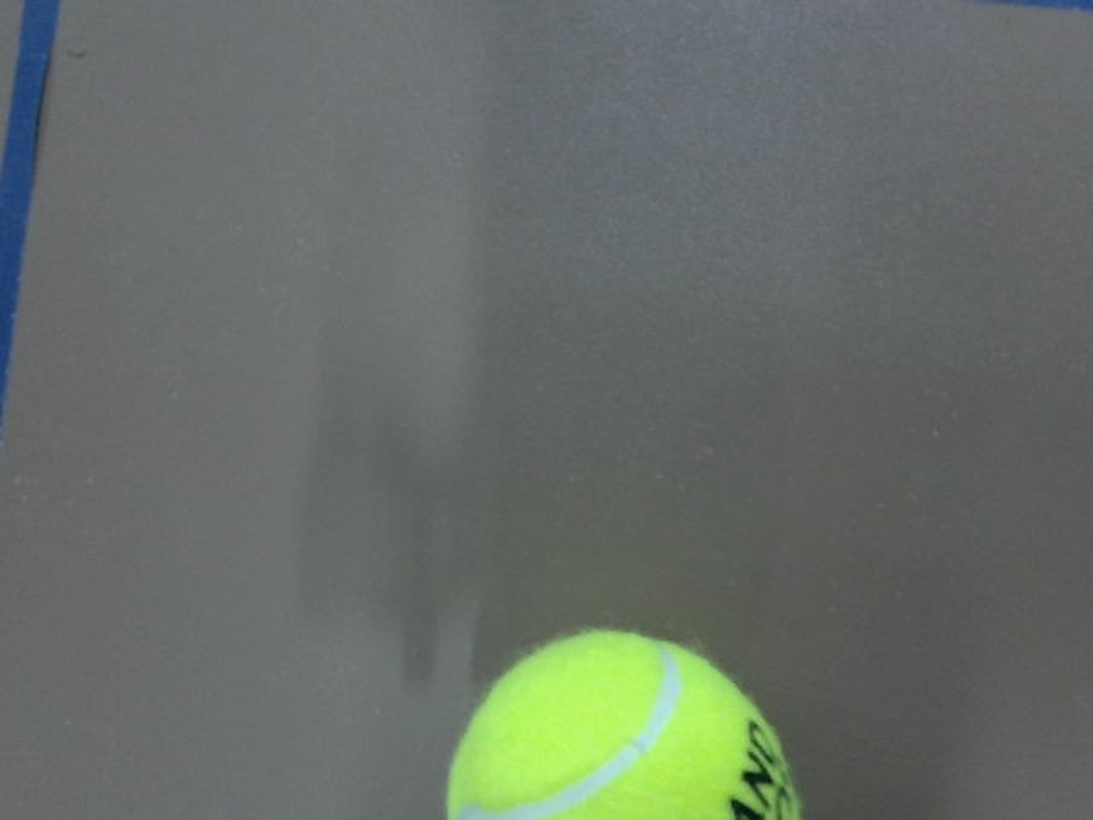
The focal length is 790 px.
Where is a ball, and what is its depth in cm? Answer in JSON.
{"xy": [612, 725], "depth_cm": 14.7}
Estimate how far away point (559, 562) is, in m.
0.20
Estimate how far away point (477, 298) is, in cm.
19.8
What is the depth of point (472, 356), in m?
0.20
